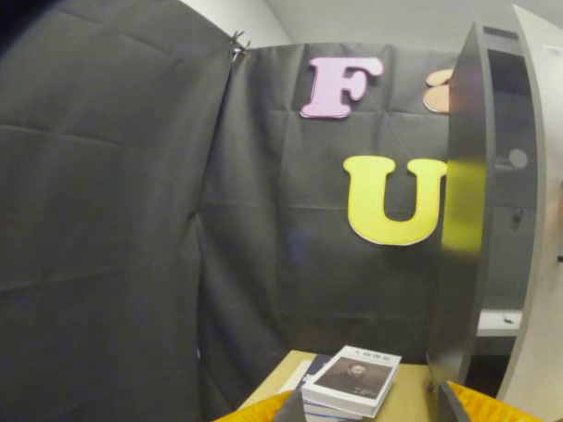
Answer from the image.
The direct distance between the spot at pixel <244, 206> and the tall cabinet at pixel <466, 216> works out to six hundred fifty-two millimetres.
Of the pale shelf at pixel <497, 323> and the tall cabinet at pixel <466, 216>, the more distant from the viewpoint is the tall cabinet.
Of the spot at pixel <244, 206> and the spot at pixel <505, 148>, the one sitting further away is the spot at pixel <244, 206>.
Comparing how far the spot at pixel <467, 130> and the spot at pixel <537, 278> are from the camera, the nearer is the spot at pixel <537, 278>.
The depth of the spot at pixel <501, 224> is five hundred thirty-seven millimetres.
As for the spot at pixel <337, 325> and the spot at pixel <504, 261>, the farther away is the spot at pixel <337, 325>.
